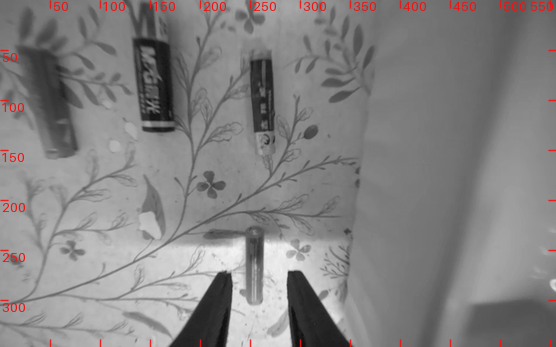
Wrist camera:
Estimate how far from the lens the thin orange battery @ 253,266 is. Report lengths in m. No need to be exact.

0.11

